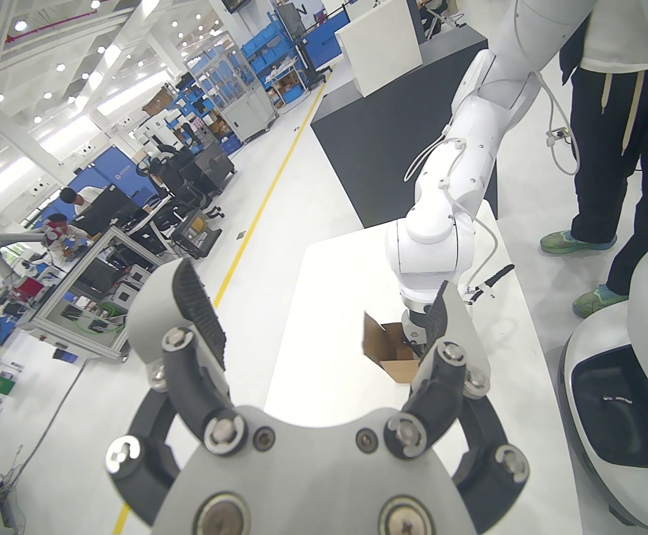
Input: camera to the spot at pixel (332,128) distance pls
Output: The camera is 1.11 m from the spot at pixel (332,128).
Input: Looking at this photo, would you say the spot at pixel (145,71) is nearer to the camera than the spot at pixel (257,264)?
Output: no
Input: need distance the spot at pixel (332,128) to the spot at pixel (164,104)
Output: Somewhere around 8.06 m.
